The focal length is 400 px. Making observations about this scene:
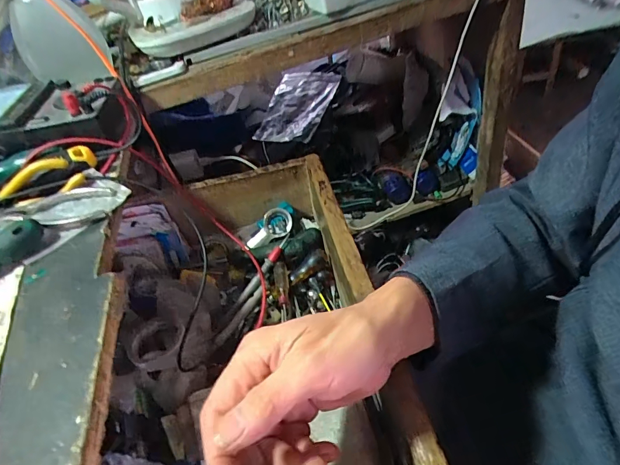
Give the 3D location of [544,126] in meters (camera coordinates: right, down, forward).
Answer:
(0.988, -0.444, 1.704)

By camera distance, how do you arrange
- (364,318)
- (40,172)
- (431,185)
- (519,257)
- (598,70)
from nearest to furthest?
(364,318), (519,257), (40,172), (431,185), (598,70)

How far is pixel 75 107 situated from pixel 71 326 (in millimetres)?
235

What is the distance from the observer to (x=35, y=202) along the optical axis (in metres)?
0.36

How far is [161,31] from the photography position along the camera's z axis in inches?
19.66

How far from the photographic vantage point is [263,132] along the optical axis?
0.88 m

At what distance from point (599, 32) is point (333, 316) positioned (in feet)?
6.32

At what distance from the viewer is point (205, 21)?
51.7 centimetres

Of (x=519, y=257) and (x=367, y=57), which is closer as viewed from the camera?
(x=519, y=257)

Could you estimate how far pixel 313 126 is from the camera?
2.846 ft

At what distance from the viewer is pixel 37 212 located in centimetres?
36.0

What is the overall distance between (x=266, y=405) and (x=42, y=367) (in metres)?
0.15

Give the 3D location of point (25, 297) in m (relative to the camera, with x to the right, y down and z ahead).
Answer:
(-0.211, 0.049, 0.298)

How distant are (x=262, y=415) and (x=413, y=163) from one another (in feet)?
2.37

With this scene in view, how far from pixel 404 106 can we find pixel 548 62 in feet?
3.69

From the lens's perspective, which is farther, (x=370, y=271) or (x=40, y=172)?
(x=370, y=271)

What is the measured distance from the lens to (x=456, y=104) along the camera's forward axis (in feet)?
2.46

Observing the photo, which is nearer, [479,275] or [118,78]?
[479,275]

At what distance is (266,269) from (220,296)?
6.9 centimetres

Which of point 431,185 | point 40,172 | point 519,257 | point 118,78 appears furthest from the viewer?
point 431,185

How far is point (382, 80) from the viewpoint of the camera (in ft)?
2.98

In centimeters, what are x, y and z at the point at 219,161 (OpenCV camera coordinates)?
(-14.0, -10.9, 62.6)

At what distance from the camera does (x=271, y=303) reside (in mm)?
476
